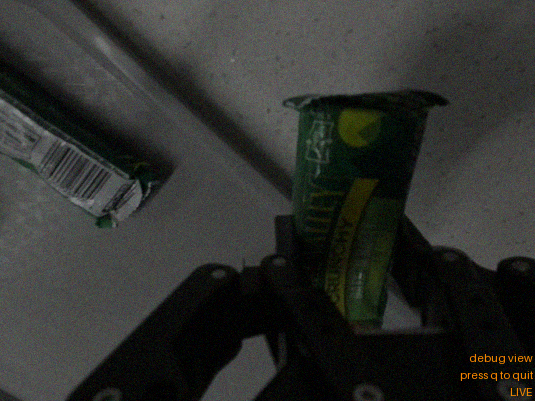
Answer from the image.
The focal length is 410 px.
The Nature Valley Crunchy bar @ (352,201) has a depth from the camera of 13.8 cm.
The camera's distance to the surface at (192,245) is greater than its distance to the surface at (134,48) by 4.9 cm.
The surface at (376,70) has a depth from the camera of 21.6 cm.
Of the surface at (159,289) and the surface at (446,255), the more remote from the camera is the surface at (159,289).
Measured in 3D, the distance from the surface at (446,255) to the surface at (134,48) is 18.2 cm.
